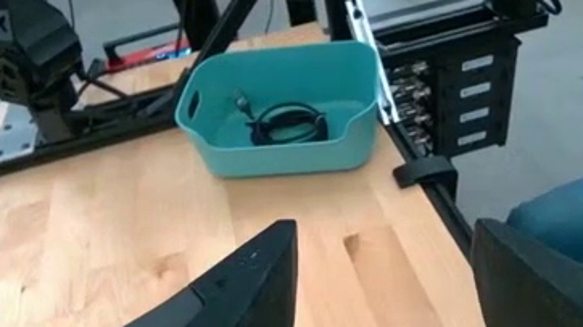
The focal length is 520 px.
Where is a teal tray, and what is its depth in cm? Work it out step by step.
Pixel: (321, 74)
Opposite edges: (176, 118), (375, 103)
Apparent span = sqrt((375 - 176)**2 + (118 - 103)**2) = 200 px
Real span ~ 21.6 cm
Distance = focal length * real span / apparent span = 520 * 21.6 / 200 = 56.2 cm
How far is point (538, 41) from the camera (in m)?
2.218
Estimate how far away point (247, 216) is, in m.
0.512
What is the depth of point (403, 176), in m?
0.521
